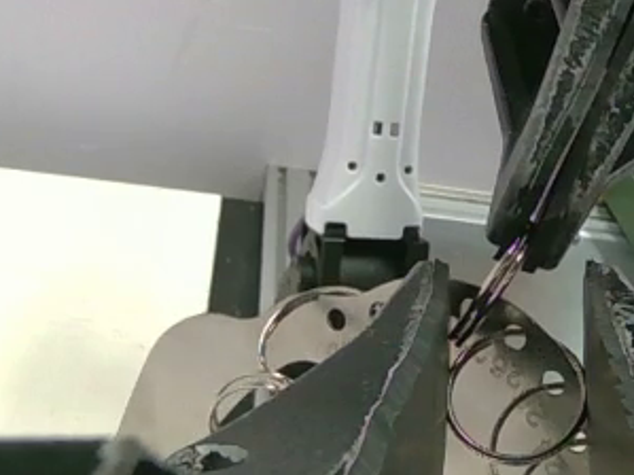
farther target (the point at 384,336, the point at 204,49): The point at 204,49
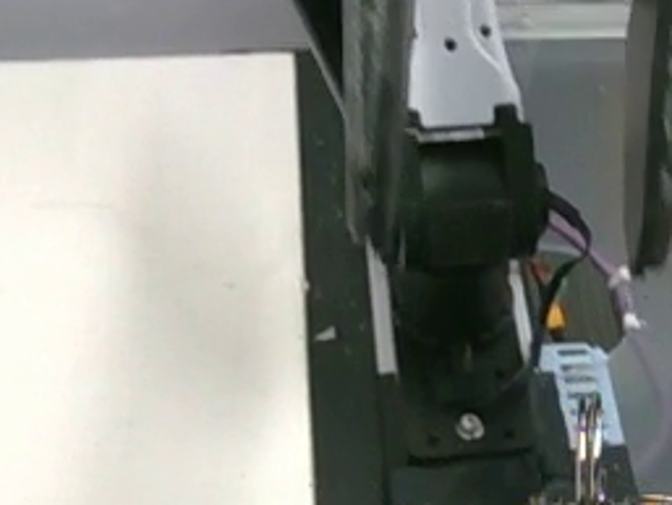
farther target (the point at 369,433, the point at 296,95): The point at 296,95
